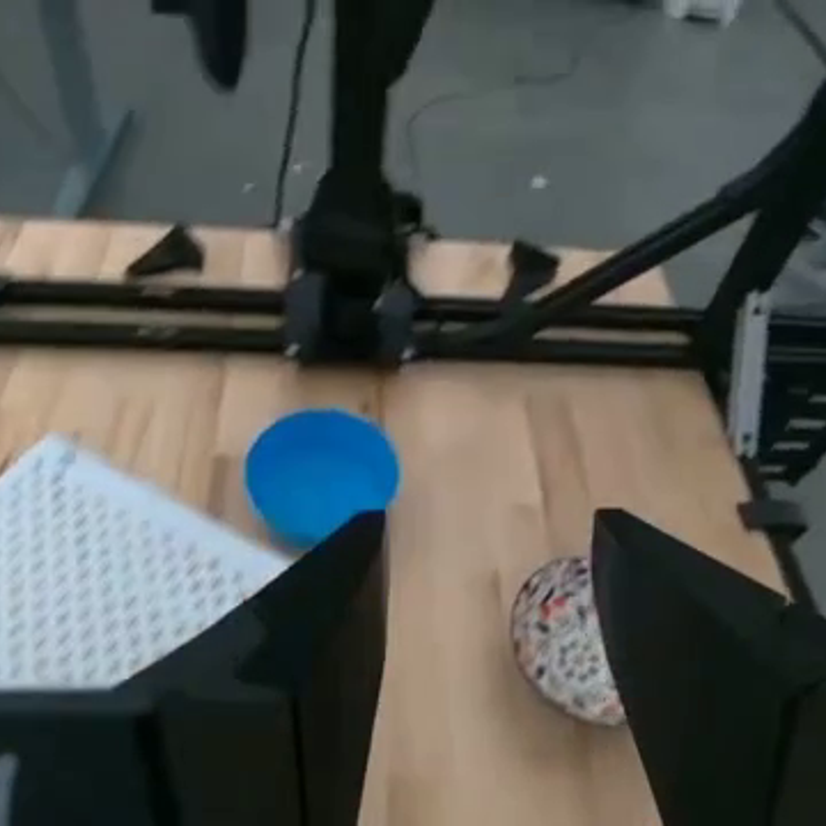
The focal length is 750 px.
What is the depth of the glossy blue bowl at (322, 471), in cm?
59.9
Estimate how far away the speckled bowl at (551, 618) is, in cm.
49.7
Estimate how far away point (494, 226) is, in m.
2.228
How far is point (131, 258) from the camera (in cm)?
76.2
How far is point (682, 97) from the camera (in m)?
2.933
